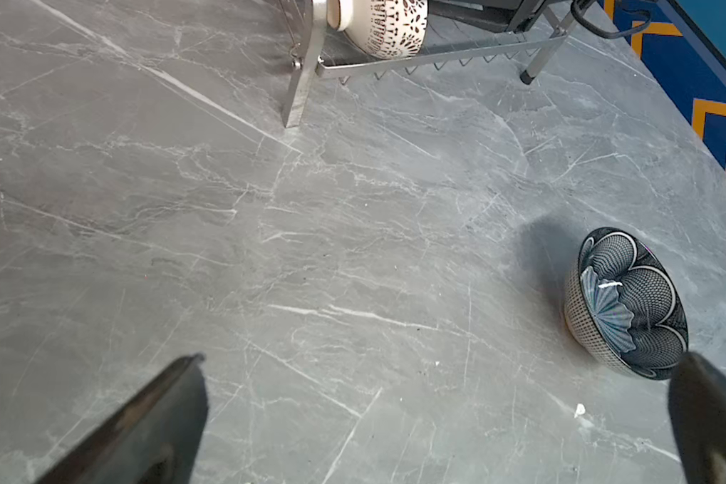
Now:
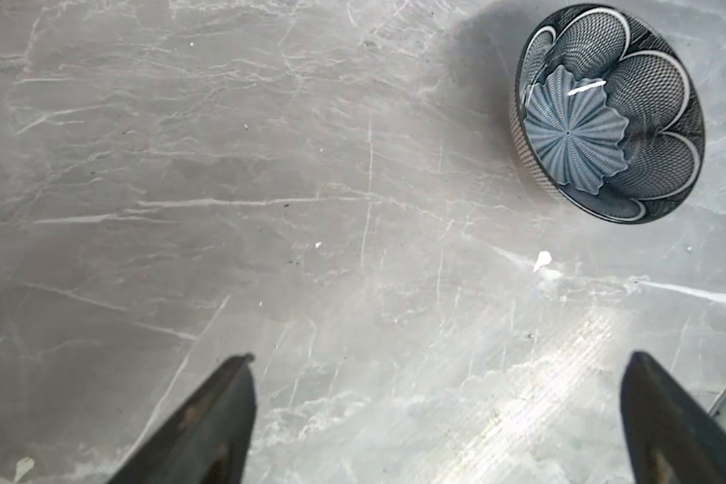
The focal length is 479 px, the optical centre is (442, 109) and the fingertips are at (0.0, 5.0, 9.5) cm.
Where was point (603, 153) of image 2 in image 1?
[618, 335]
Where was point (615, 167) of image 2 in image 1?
[627, 346]
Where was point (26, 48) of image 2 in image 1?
[272, 186]
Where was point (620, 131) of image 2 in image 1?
[628, 321]
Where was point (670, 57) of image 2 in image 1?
[662, 273]
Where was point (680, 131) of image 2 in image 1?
[670, 325]
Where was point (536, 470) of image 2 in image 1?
out of view
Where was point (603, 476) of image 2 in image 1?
out of view
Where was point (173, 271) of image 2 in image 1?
[348, 361]
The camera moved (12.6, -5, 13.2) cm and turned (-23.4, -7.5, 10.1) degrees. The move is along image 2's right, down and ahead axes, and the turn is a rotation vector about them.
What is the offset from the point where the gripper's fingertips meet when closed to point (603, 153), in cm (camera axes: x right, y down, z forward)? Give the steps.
Match in image 1: (618, 335)
Lens distortion: small
Without the rotation = (618, 335) rotated by (23.4, 7.5, -10.1) degrees = (694, 94)
Shift in x = 694 - 603 = 91 px
Pixels from centre = 694 - 442 = 252 px
Depth = (focal length × move right - pixels from centre × move ahead) / shift = (479 × 12.6 - 252 × 13.2) / 91 = (6035.4 - 3326.4) / 91 = 2709 / 91 = 29.8 cm
Right of the camera ≈ 10.1 cm
Down from the camera ≈ 2.5 cm
From the fingertips = (right, down, depth) - fingertips = (10.1, 2.5, 29.8) - (0.0, 5.0, 9.5) = (10.1, -2.5, 20.3) cm
If I closed now, would that point be between the fingertips? no
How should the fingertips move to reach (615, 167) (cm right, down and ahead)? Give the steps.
Match in image 1: (627, 346)
Lens distortion: small
Without the rotation = (627, 346) rotated by (23.4, 7.5, -10.1) degrees = (703, 102)
Shift in x = 703 - 615 = 88 px
Pixels from centre = 703 - 442 = 261 px
Depth = (focal length × move right - pixels from centre × move ahead) / shift = (479 × 12.6 - 261 × 13.2) / 88 = (6035.4 - 3445.2) / 88 = 2590.2 / 88 = 29.4 cm
Right of the camera ≈ 10.6 cm
Down from the camera ≈ 3.3 cm
From the fingertips = (right, down, depth) - fingertips = (10.6, 3.3, 29.4) - (0.0, 5.0, 9.5) = (10.6, -1.7, 19.9) cm
If I closed now, would that point be between the fingertips? no
